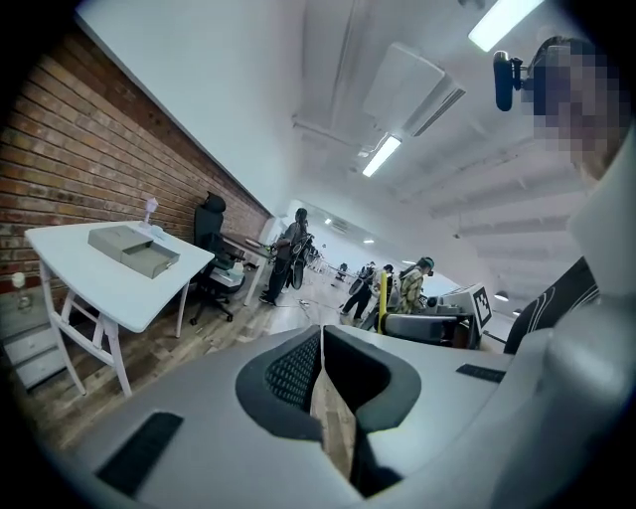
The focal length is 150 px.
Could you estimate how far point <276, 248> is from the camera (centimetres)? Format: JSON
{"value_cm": 232.8}
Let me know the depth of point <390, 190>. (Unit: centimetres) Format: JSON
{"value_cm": 363.8}
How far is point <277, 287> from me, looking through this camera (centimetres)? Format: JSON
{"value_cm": 226.9}
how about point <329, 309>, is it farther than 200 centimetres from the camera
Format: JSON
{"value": true}
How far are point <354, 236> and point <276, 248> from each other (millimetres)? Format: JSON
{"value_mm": 2801}
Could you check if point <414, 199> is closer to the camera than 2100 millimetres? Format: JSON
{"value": false}
